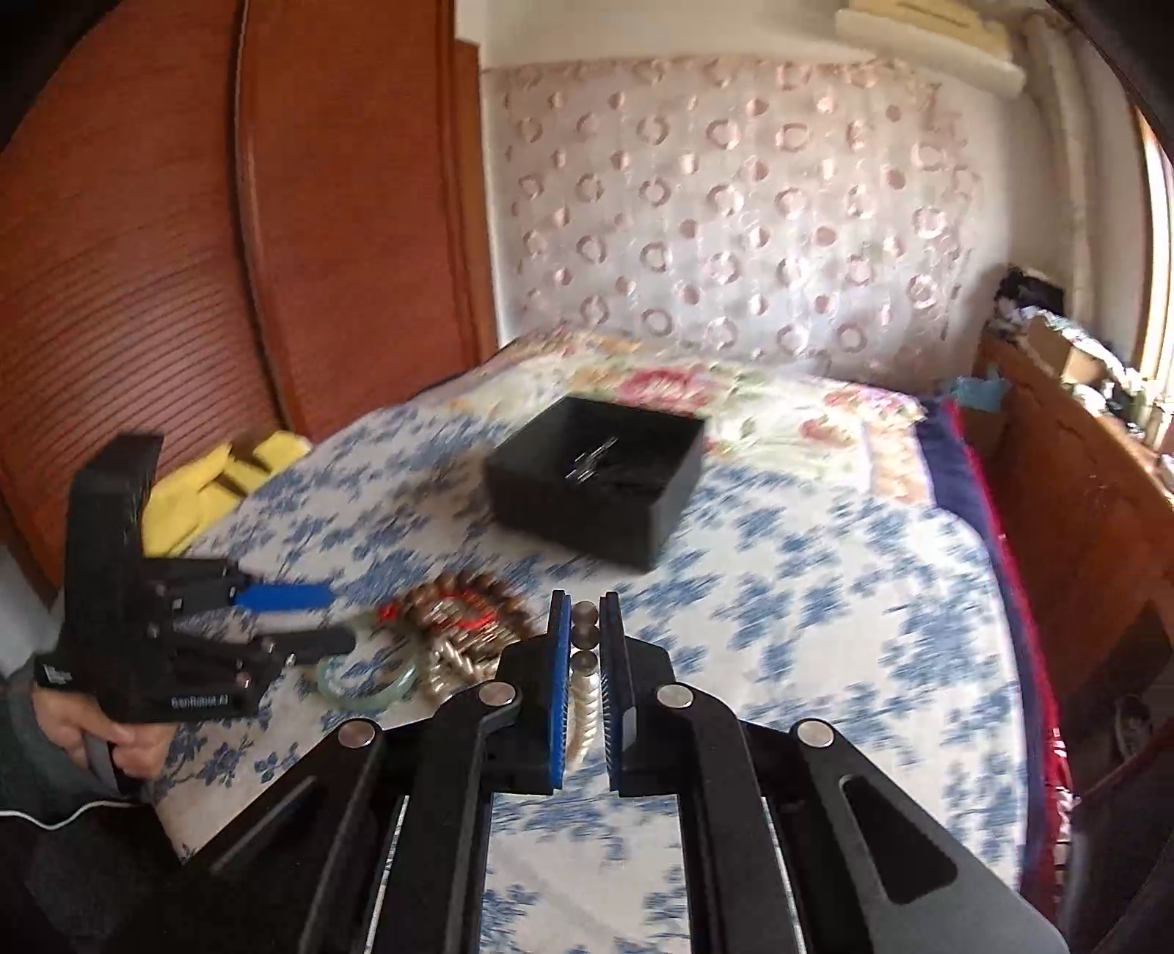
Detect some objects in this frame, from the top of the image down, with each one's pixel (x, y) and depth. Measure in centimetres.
patterned curtain: [811, 217], 149.5 cm
floral blanket: [862, 438], 98.2 cm
black open box: [641, 487], 34.5 cm
floral blanket: [784, 598], 26.5 cm

